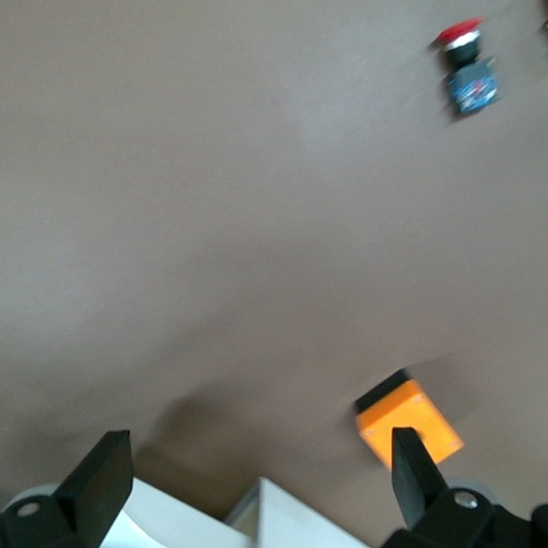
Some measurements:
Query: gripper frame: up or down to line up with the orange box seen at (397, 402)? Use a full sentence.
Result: In gripper coordinates, the vertical direction toward the orange box seen at (397, 402) is down.
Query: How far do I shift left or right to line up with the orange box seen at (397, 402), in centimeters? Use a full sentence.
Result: Laterally, the orange box seen at (397, 402) lies away from the gripper tips by 12.2 cm right.
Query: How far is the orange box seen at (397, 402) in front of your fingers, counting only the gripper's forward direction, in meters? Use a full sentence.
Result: Along the tool axis, the orange box seen at (397, 402) sits beyond the tool tip by 0.271 m.
